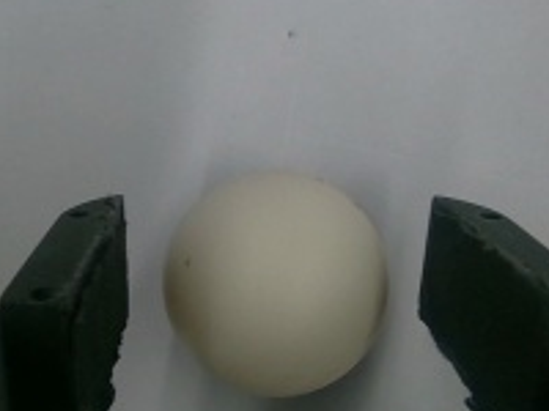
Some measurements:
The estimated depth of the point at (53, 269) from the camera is seven centimetres.
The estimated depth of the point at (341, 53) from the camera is thirteen centimetres.
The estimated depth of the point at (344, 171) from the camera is thirteen centimetres.
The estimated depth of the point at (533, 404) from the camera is seven centimetres.
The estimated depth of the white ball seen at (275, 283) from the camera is nine centimetres.
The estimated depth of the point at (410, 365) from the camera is thirteen centimetres.
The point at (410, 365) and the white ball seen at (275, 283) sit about five centimetres from each other.
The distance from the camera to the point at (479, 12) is thirteen centimetres.
